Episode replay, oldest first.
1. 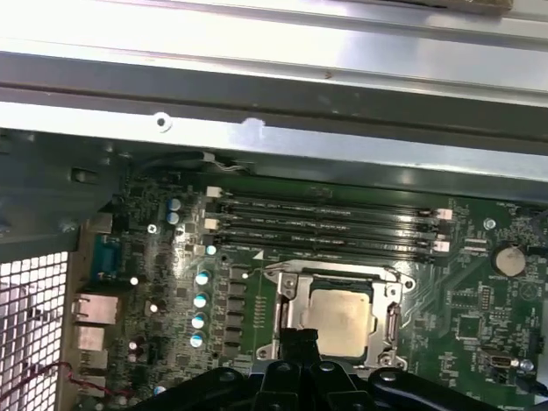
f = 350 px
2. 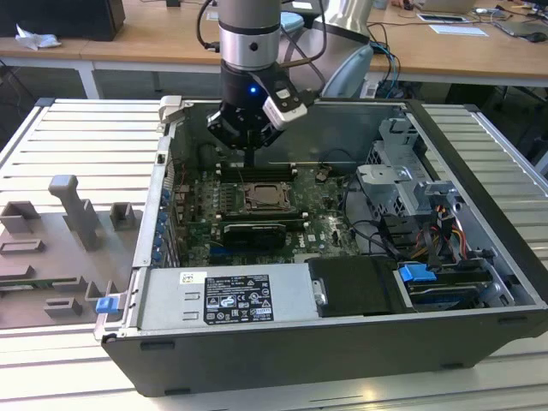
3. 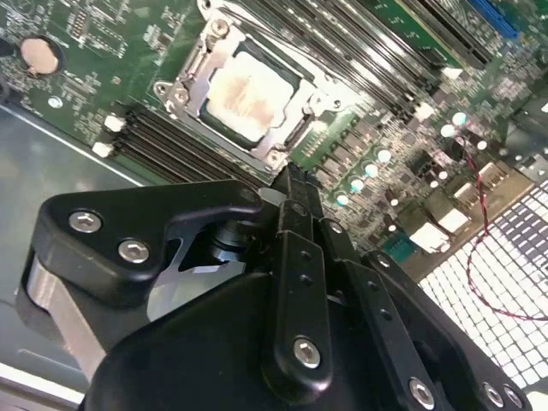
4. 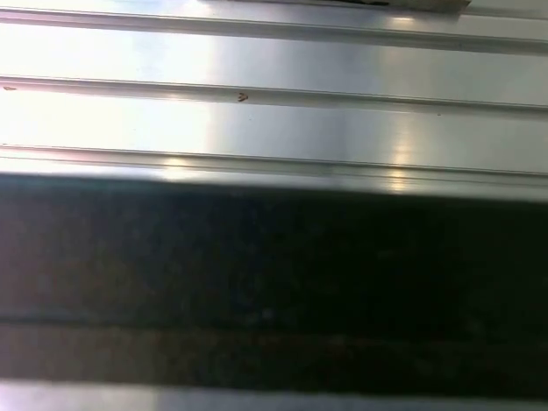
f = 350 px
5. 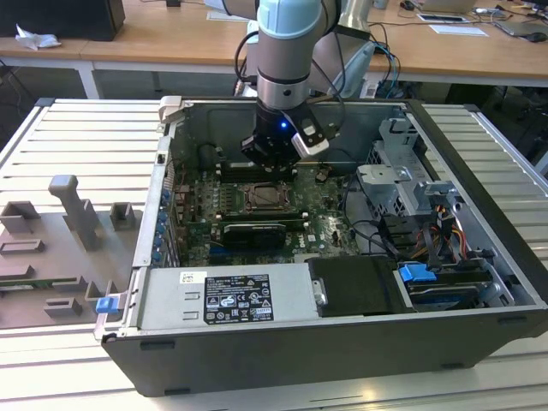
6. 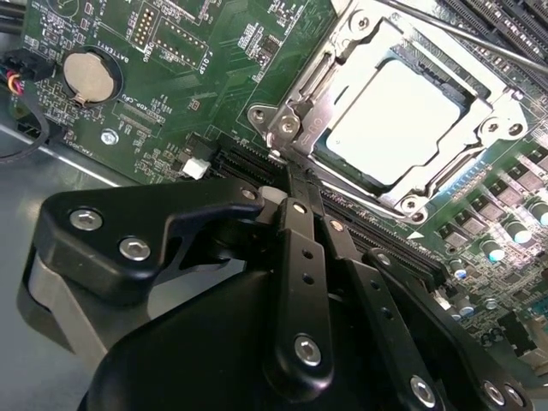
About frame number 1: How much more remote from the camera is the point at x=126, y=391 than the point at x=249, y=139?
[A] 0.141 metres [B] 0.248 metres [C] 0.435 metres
[A] 0.141 metres
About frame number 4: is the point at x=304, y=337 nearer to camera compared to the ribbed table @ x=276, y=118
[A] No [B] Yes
[B] Yes
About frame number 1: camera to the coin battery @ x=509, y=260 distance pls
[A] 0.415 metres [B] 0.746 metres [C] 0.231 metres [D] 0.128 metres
[C] 0.231 metres
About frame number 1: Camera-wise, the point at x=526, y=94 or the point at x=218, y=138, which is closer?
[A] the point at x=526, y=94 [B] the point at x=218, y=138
[B] the point at x=218, y=138
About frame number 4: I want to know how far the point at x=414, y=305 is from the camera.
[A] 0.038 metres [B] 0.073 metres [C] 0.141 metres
[C] 0.141 metres
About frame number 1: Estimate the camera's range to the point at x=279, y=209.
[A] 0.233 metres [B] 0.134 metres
[A] 0.233 metres
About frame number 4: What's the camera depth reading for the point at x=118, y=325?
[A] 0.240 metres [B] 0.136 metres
[B] 0.136 metres
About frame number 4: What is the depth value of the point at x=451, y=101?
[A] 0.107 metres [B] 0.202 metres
[B] 0.202 metres
